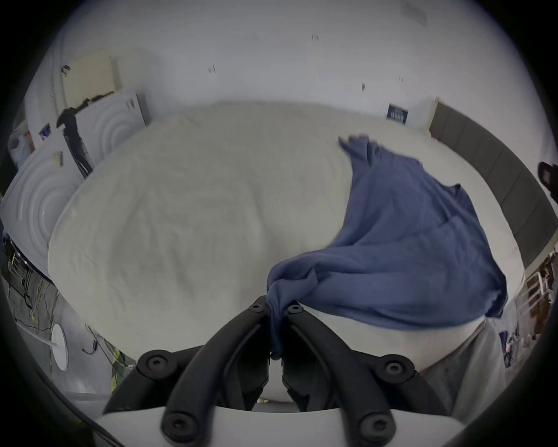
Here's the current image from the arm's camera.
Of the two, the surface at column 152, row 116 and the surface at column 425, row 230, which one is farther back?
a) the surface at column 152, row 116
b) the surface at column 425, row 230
a) the surface at column 152, row 116
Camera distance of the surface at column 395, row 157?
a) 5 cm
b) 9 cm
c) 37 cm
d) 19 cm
c) 37 cm
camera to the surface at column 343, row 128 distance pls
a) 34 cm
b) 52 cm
b) 52 cm
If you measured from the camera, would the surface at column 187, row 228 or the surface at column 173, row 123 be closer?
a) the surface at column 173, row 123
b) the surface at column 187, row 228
b) the surface at column 187, row 228
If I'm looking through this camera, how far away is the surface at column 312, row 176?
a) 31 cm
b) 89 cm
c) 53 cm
a) 31 cm
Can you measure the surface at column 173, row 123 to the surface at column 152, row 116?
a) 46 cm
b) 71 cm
b) 71 cm
